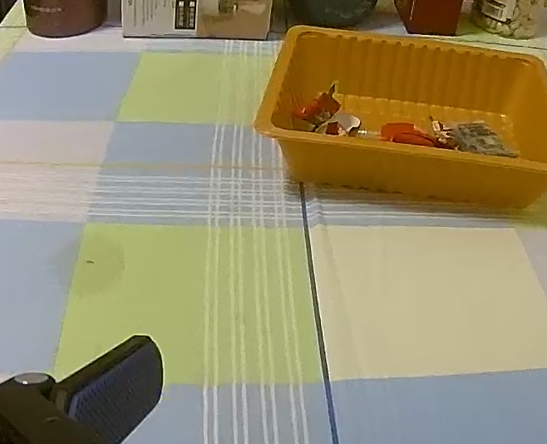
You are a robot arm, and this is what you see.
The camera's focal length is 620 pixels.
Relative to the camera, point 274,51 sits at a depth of 29.0 inches.
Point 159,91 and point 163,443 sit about 16.0 inches from each other.
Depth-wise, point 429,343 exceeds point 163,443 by 2.4 inches.
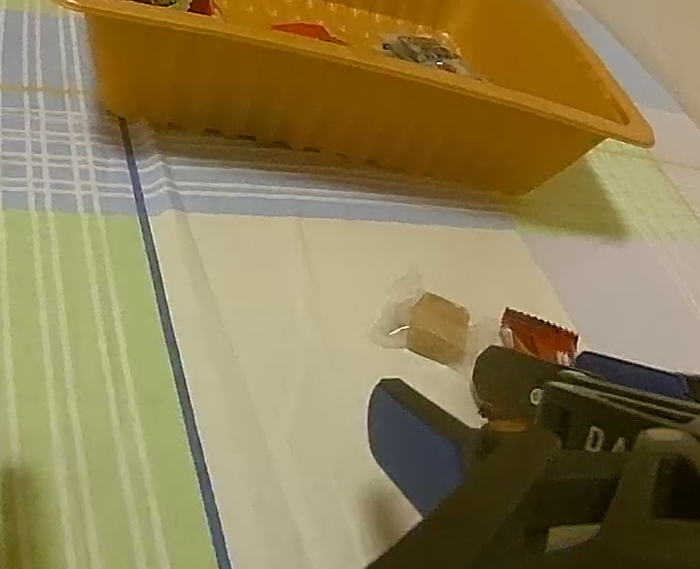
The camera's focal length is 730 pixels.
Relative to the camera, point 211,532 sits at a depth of 7.6 inches.
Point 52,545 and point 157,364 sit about 2.8 inches from each other.
